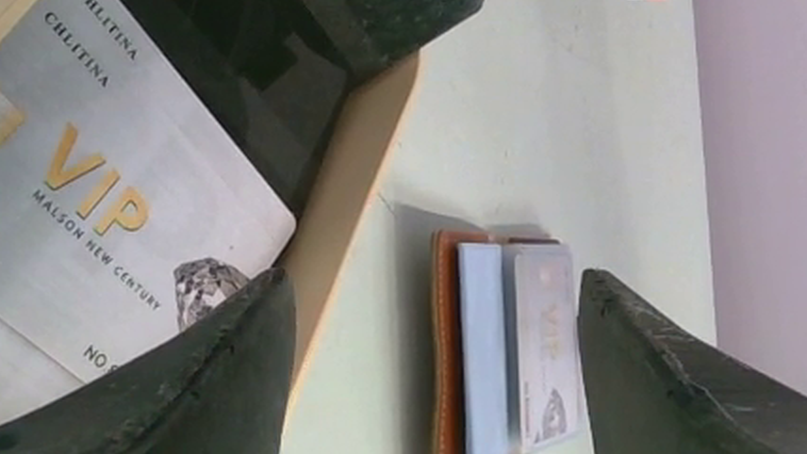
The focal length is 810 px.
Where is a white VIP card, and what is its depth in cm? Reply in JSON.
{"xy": [542, 275], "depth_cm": 38.7}
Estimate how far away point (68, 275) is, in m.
0.16
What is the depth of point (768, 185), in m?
0.84
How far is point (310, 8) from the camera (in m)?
0.23
